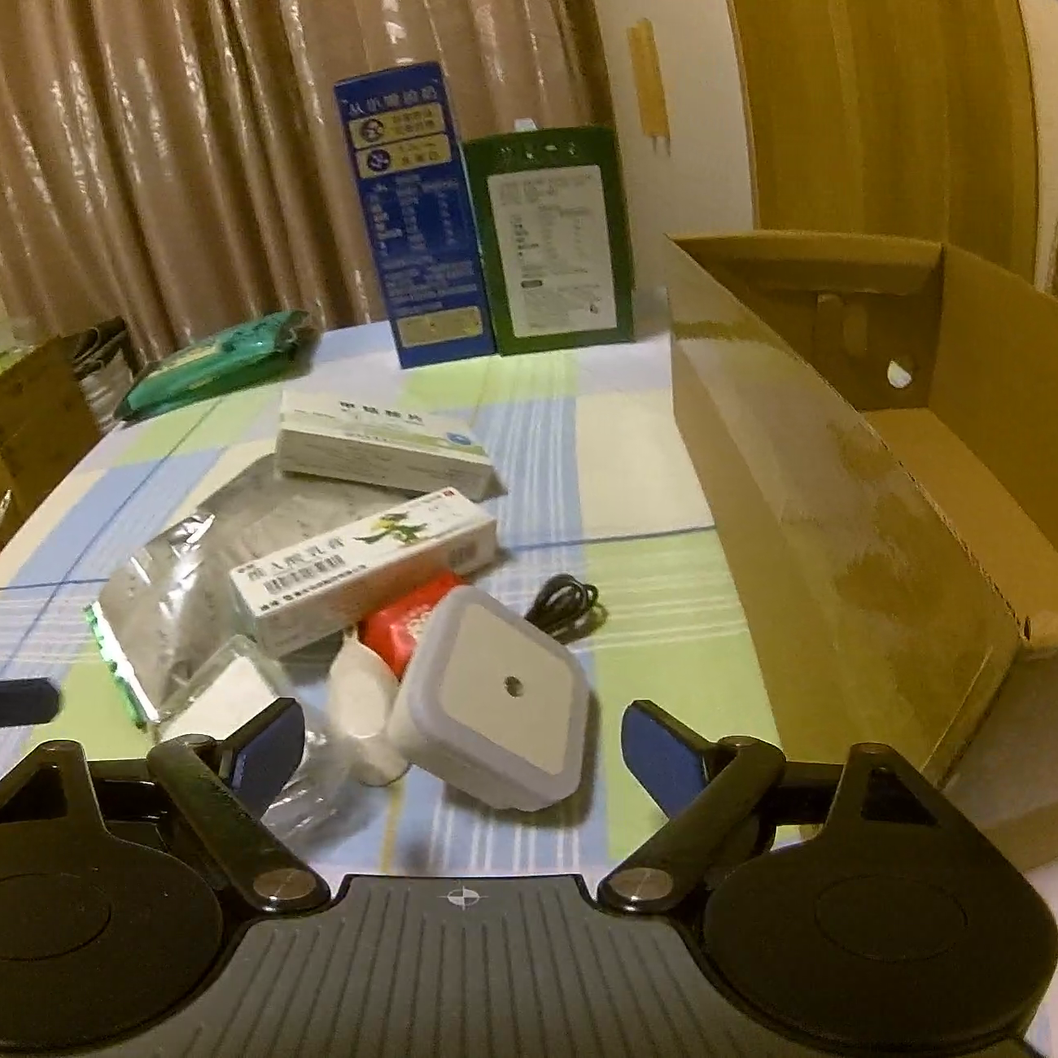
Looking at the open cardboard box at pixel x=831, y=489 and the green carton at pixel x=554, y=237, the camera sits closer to the open cardboard box.
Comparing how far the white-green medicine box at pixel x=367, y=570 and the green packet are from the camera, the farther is the green packet.
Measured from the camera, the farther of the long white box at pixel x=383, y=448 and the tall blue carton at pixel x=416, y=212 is the tall blue carton.
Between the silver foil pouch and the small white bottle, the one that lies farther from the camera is the silver foil pouch.
